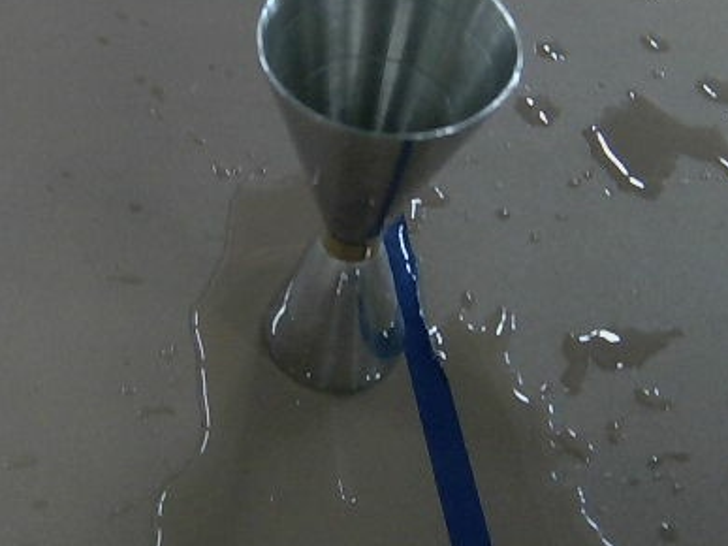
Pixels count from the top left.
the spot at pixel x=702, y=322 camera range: 0.26m
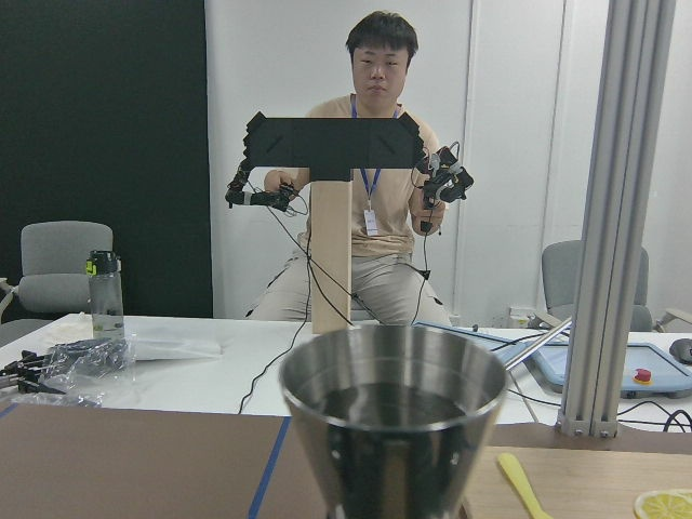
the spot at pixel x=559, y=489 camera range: 0.52m
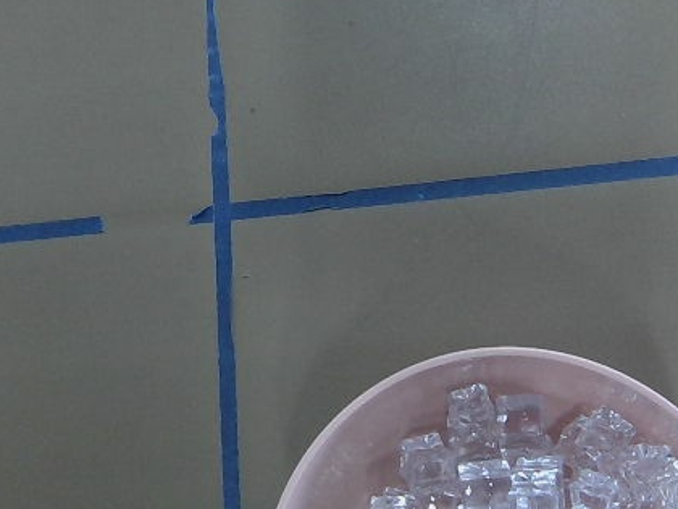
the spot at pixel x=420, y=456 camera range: 0.36m
